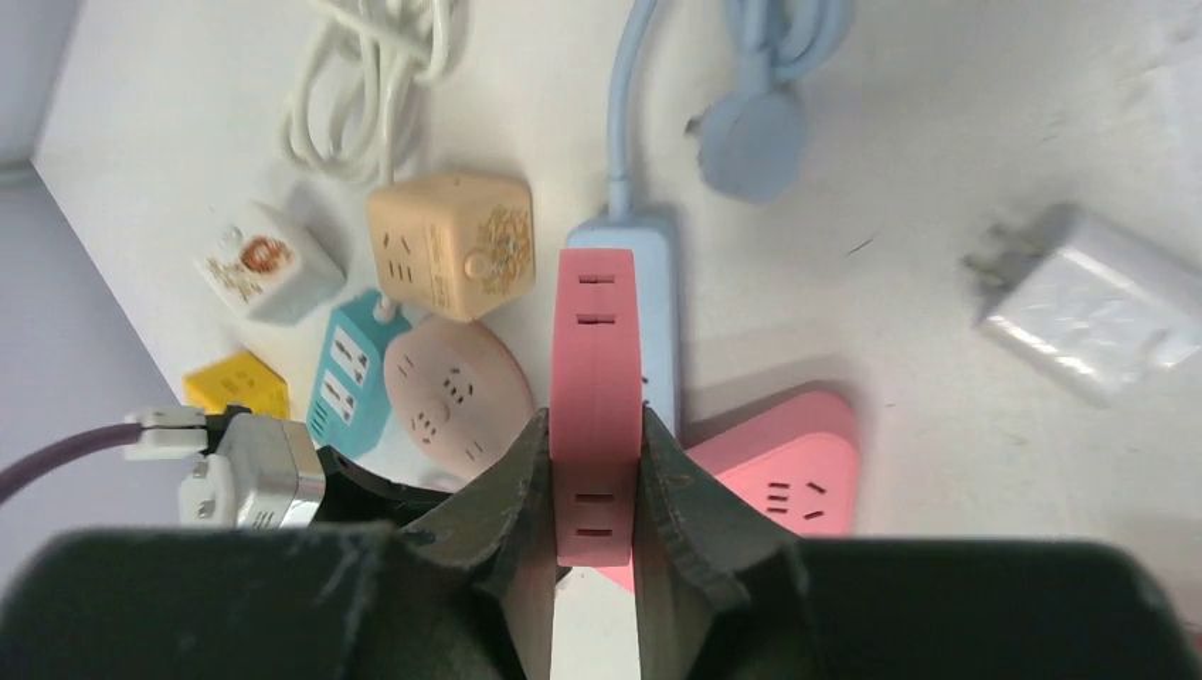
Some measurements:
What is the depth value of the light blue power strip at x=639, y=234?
0.243m
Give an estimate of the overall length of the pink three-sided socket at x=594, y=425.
0.075m
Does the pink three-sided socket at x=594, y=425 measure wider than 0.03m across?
Nope
